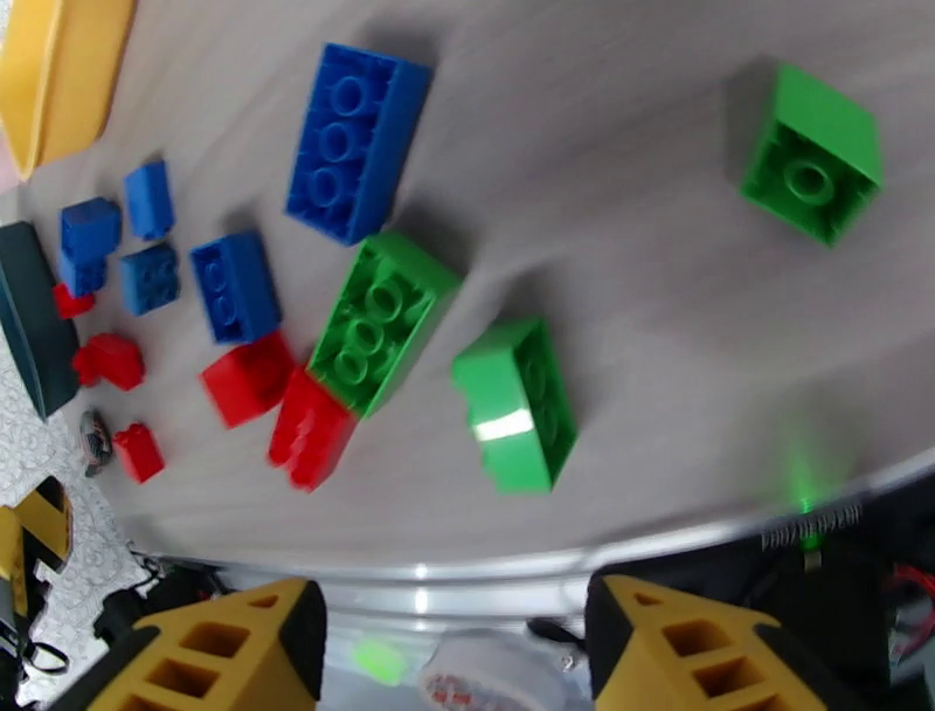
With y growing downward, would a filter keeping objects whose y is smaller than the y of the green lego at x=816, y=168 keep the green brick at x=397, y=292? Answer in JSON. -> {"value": "no"}
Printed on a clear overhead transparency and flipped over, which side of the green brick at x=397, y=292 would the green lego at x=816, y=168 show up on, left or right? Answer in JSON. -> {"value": "left"}
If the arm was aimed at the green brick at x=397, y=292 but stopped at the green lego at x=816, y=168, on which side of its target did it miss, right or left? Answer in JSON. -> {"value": "right"}
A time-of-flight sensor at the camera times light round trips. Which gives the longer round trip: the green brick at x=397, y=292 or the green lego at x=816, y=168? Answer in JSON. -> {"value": "the green brick"}
